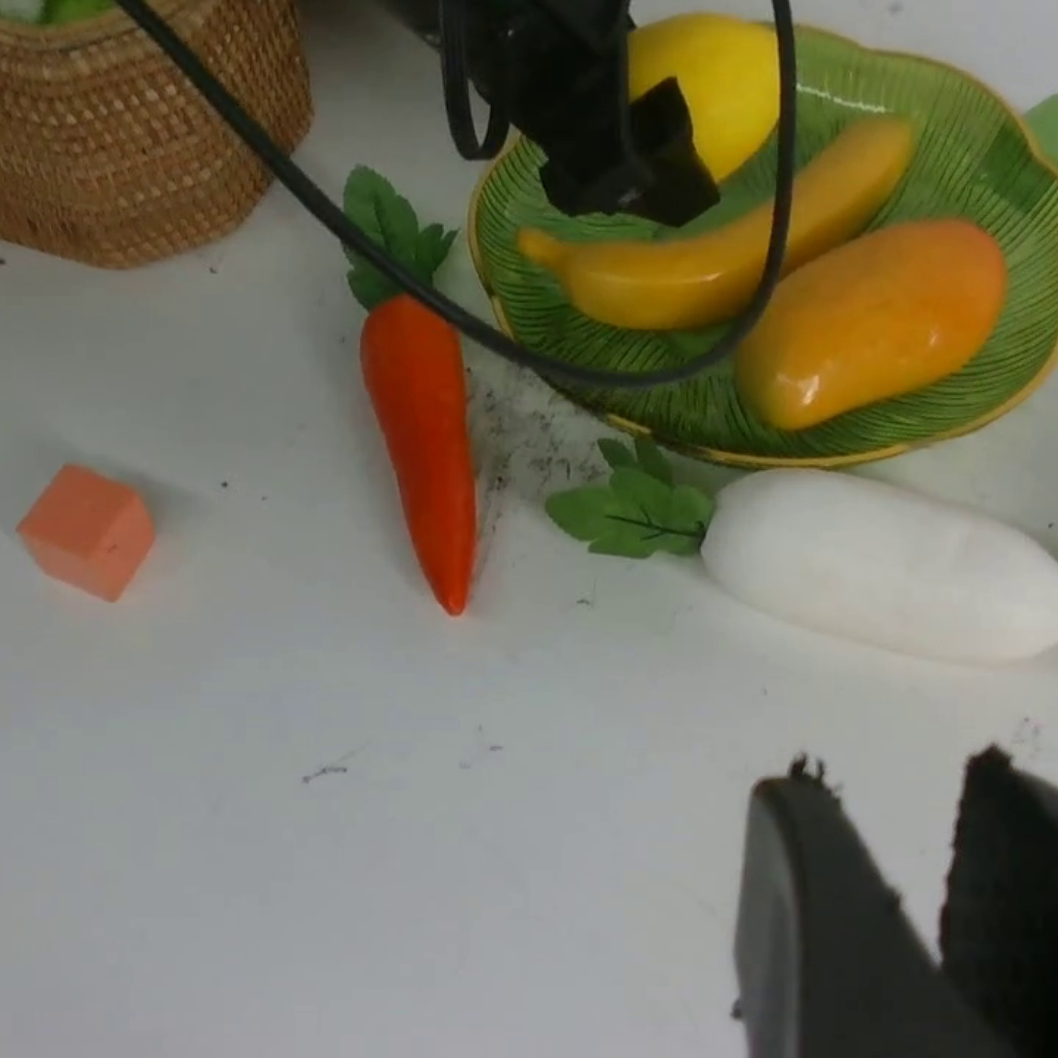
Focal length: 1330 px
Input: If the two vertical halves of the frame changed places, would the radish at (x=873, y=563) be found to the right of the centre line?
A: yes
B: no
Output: B
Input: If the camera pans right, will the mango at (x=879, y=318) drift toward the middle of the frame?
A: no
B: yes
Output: B
